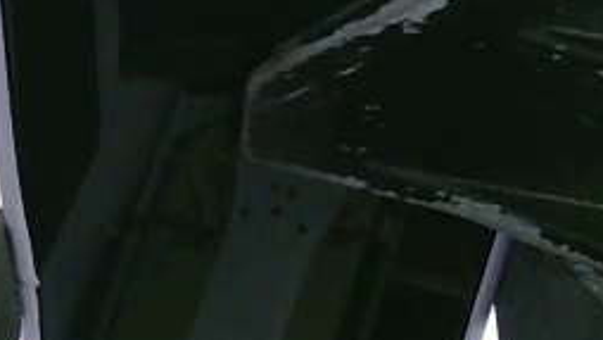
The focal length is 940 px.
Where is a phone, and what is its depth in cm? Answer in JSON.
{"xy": [252, 334], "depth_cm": 14.7}
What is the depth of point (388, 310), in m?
0.144
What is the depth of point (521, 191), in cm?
11.0
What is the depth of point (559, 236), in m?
0.108
